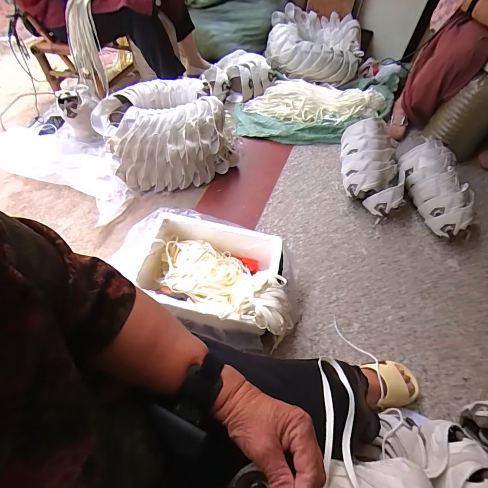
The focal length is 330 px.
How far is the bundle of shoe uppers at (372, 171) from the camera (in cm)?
117.3
